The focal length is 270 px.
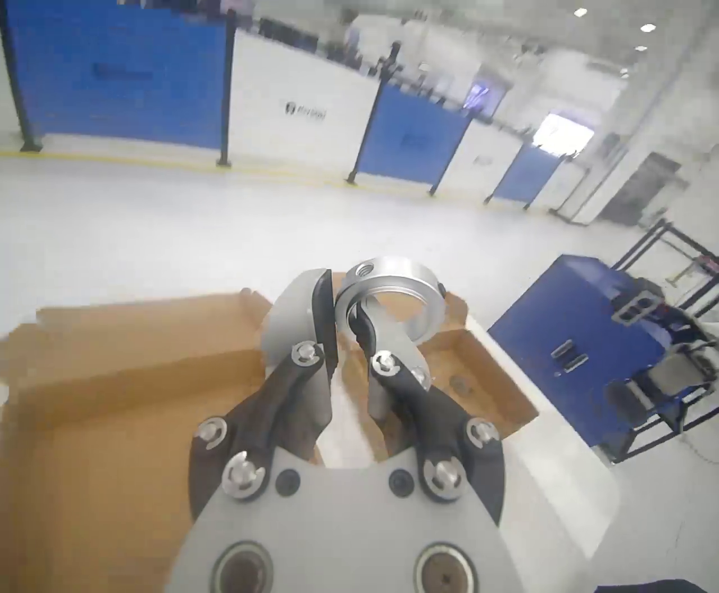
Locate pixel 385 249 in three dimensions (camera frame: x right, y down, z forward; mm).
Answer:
(325, -413, 2406)

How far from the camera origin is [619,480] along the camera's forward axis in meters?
1.349

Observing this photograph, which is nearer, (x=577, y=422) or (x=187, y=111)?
(x=577, y=422)

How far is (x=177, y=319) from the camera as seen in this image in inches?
19.68

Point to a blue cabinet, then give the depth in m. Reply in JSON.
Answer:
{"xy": [574, 347], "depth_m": 1.065}

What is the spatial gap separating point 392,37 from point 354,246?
8.438 ft

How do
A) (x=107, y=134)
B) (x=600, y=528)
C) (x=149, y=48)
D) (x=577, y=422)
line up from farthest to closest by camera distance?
(x=107, y=134)
(x=149, y=48)
(x=577, y=422)
(x=600, y=528)

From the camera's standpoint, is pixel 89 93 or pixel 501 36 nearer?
pixel 89 93

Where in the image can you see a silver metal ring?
(390, 295)

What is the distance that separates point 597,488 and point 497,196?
15.862ft

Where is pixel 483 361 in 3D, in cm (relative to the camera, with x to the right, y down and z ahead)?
(29.4, 14.3, 57.7)

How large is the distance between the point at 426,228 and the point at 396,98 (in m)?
1.450

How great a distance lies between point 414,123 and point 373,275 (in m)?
3.684

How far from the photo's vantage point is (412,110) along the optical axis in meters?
2.995

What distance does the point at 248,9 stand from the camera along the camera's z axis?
1.993 metres

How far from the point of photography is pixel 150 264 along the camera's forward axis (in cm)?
150.1

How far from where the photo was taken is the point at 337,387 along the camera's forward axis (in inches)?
18.78

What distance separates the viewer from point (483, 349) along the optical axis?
0.575 meters

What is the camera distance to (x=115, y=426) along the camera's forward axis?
328 millimetres
